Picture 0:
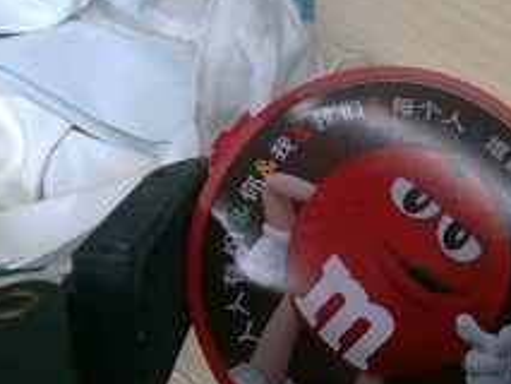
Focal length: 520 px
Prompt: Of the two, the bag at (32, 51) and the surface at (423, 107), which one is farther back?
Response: the bag at (32, 51)

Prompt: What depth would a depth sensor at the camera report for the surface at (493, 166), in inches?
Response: 2.8 in

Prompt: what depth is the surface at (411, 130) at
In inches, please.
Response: 2.9 in

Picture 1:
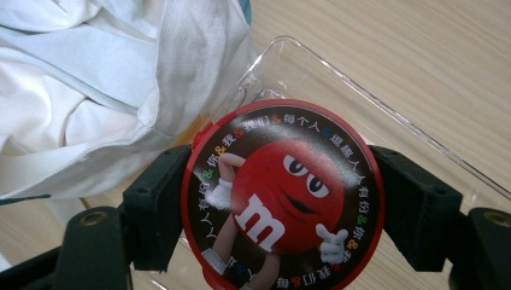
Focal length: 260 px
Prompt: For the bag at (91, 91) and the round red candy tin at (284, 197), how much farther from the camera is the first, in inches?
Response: 5.4 in

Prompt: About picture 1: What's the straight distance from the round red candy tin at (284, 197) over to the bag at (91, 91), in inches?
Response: 8.1 in

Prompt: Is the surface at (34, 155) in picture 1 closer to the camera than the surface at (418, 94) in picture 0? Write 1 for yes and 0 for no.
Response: 0

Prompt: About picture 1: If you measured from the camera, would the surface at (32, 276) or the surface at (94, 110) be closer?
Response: the surface at (32, 276)

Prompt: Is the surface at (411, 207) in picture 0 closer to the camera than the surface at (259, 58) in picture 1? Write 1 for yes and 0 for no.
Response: 1

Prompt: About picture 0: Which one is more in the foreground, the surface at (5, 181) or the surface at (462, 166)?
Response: the surface at (462, 166)

